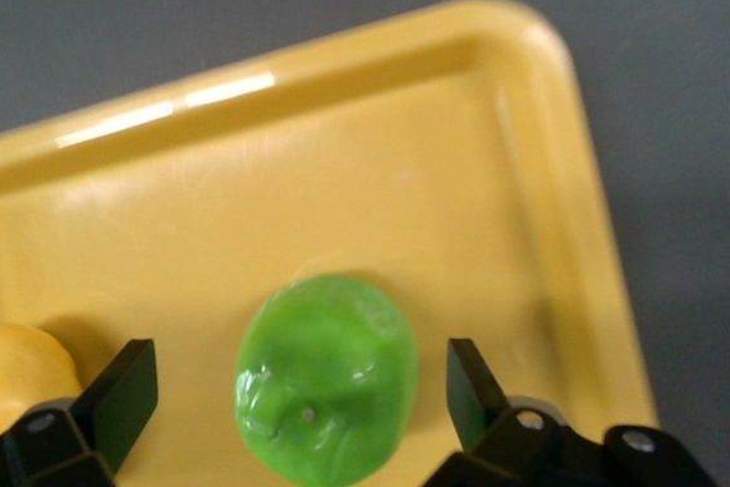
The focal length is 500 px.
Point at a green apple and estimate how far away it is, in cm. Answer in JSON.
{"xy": [325, 378], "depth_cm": 17.5}
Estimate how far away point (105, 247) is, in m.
0.252
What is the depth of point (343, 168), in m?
0.232
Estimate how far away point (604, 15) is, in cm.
21.4
